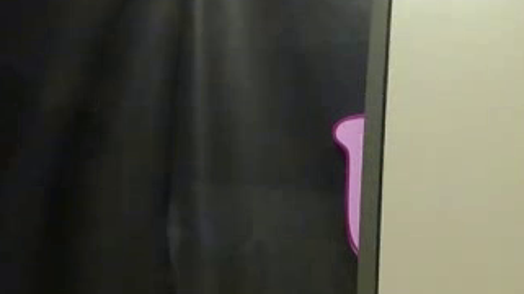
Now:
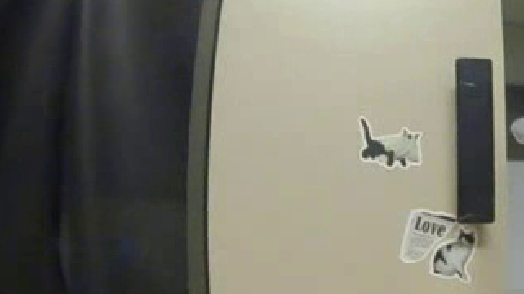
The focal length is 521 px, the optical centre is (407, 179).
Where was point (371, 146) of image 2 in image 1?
out of view
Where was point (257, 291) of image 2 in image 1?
[424, 272]
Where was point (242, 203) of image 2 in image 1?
[415, 184]
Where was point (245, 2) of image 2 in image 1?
out of view
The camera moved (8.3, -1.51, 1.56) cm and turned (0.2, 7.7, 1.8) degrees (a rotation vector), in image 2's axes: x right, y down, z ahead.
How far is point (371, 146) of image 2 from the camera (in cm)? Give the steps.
In image 1: out of view, so can't triangulate
Depth by eye ≈ 41.7 cm
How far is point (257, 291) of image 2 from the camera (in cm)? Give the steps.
In image 1: (424, 272)
Lens distortion: too large to triangulate
Depth by eye ≈ 40.4 cm
